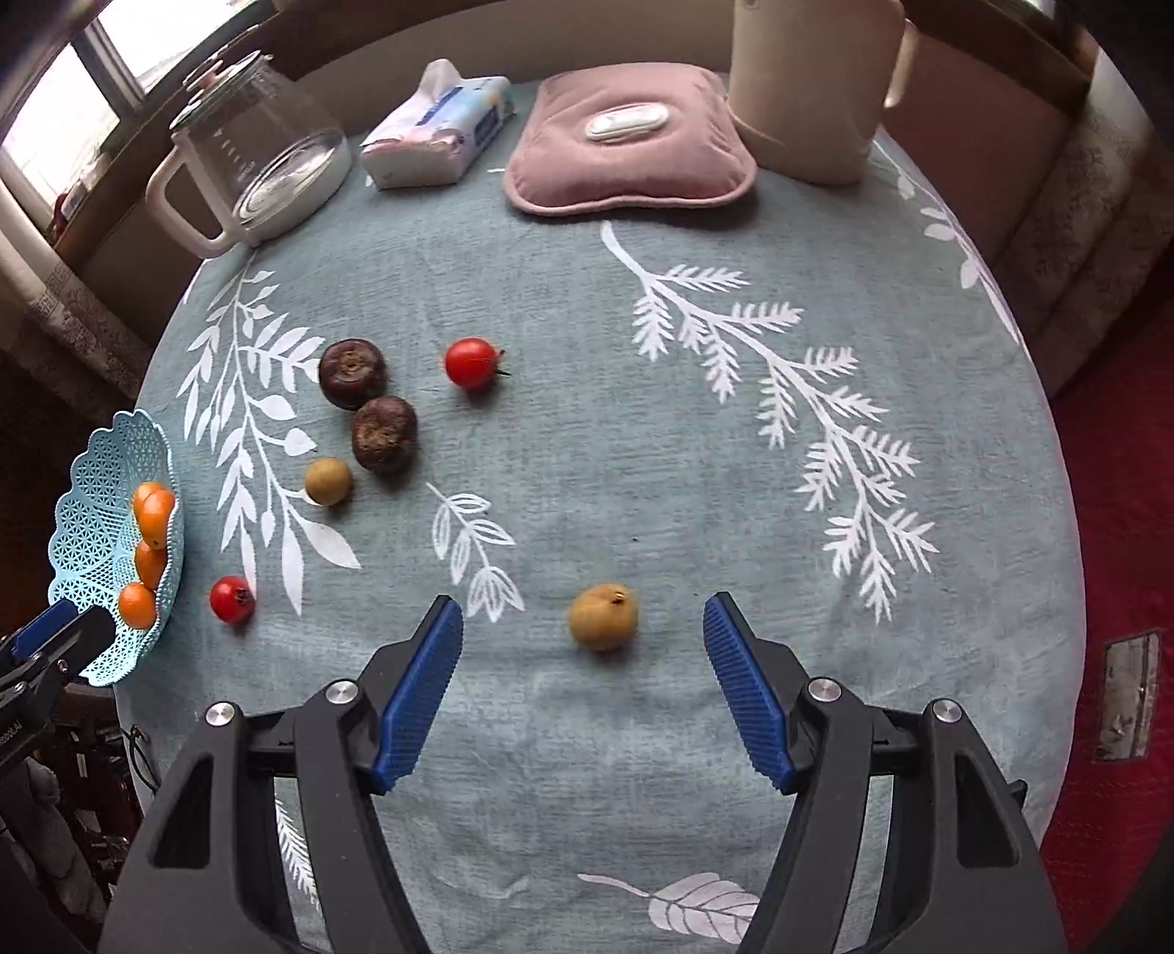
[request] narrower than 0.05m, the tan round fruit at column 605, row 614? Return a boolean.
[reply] True
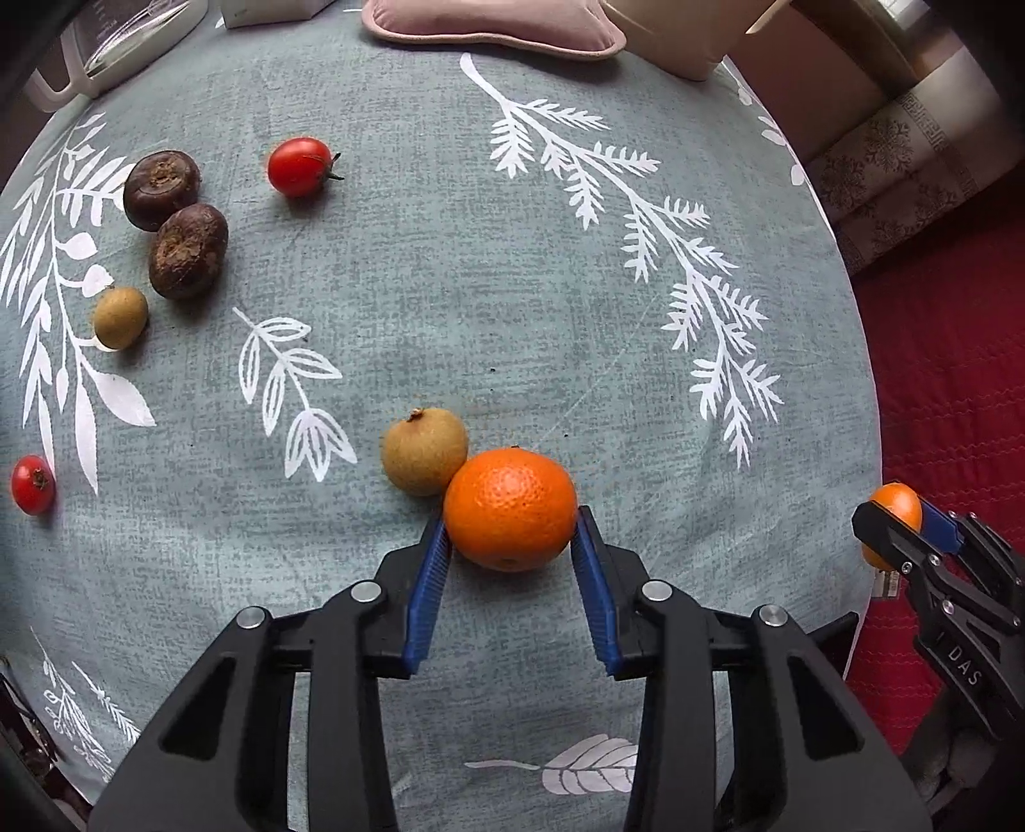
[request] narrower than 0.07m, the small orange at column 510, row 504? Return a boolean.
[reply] True
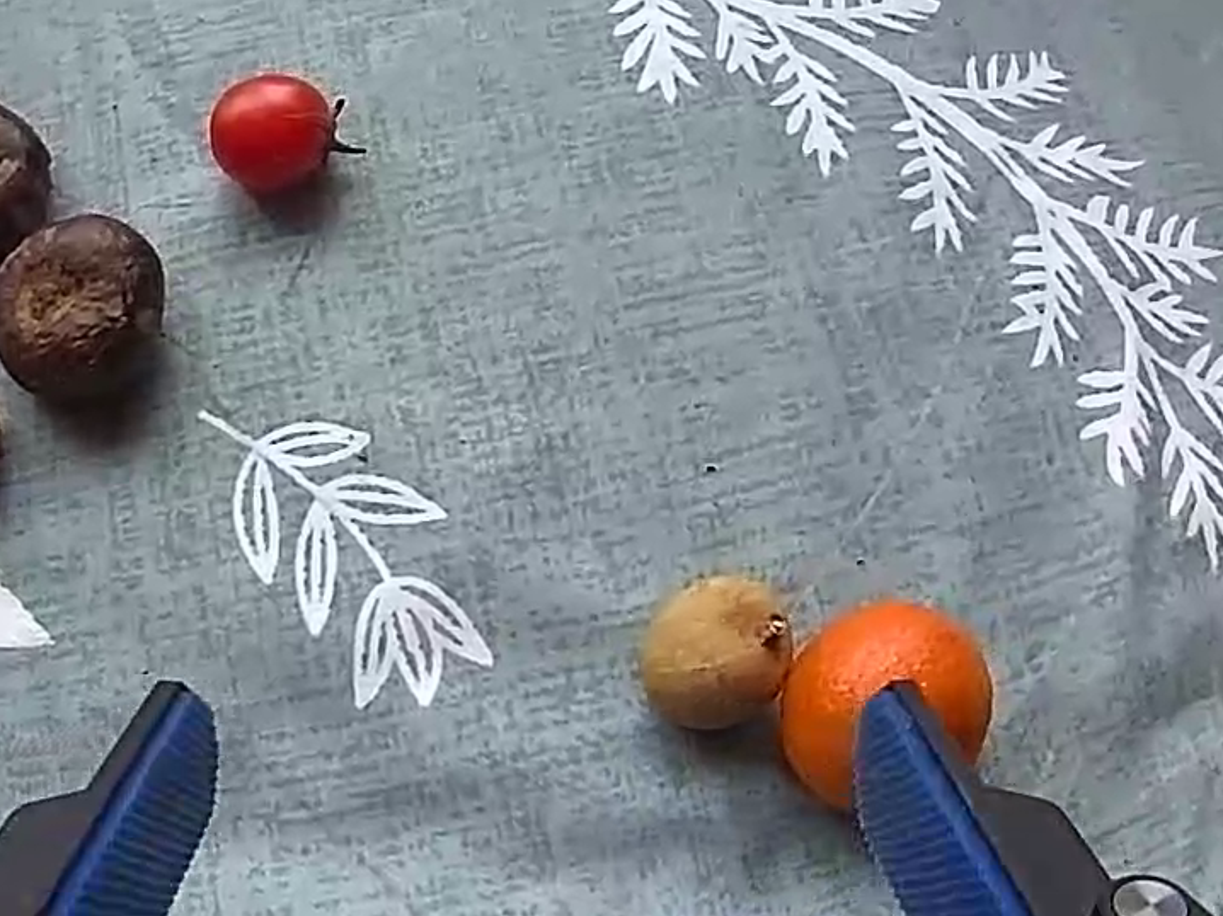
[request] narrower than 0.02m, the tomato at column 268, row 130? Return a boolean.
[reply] False
